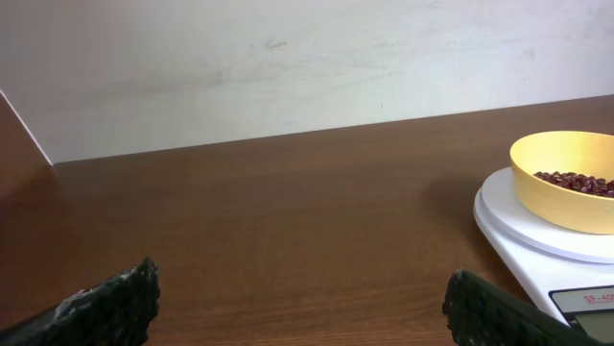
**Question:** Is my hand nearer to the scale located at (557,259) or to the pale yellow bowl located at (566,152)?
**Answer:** Should be the scale.

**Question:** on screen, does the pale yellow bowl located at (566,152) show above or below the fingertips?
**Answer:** The pale yellow bowl located at (566,152) appears above the fingertips in the photo.

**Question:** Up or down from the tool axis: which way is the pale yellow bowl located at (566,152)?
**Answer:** Move the gripper down.

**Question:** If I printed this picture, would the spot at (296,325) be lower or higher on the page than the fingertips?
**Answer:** In the picture, the spot at (296,325) appears lower than the fingertips.

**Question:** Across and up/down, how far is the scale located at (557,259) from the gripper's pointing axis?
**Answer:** The gripper should go 21.3 cm to the right and 10.9 cm down.

